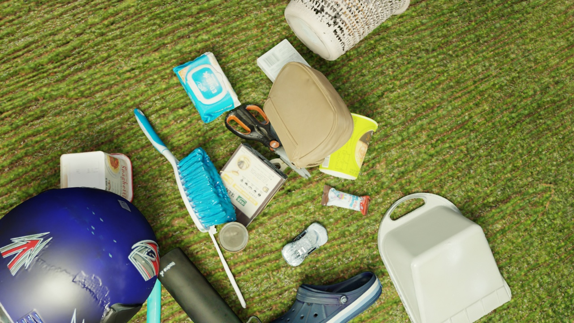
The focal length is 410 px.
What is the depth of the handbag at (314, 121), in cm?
79.8
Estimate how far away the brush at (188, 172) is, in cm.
81.0
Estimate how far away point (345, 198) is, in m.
0.850
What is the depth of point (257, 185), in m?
0.795
